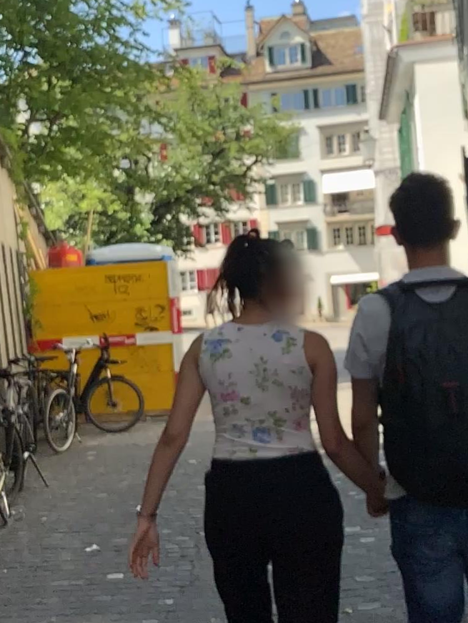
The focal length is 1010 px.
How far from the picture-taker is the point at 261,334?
2807 millimetres

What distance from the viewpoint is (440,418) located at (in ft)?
7.81

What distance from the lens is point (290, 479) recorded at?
9.10 ft

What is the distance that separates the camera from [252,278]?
2.83 m

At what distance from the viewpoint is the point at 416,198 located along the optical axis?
269 centimetres

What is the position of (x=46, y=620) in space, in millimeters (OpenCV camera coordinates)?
(-908, 1494, 4963)

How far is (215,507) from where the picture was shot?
9.31 ft

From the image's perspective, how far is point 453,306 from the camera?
2.52 m

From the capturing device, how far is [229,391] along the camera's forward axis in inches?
109

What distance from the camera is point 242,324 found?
2.84 m
